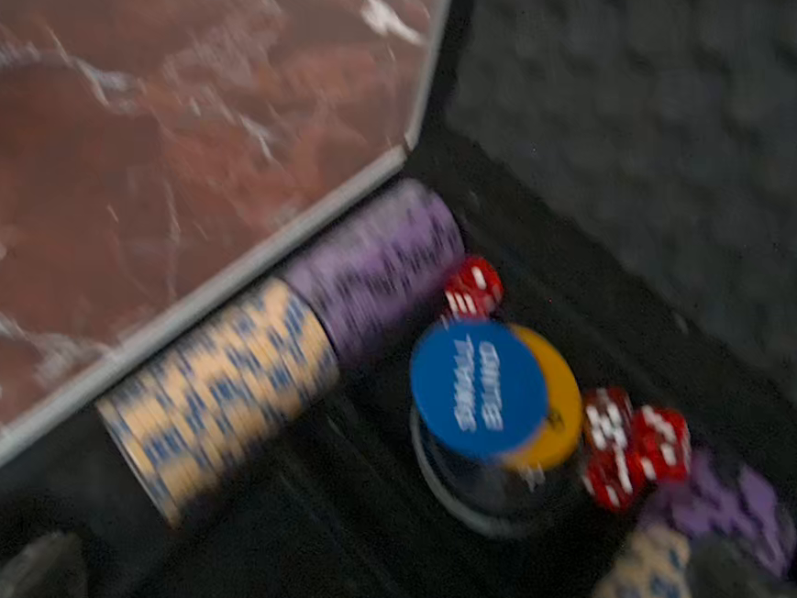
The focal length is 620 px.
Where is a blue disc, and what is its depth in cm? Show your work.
Pixel: (474, 366)
Edge pixels: (478, 321), (478, 459)
Size in the image = 459 - 321 = 138 px
Actual size: about 4.6 cm
Depth = focal length * actual size / size in the image = 620 * 4.6 / 138 = 20.7 cm
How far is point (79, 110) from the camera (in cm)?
30.1
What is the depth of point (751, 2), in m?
0.160
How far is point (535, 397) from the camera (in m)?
0.220
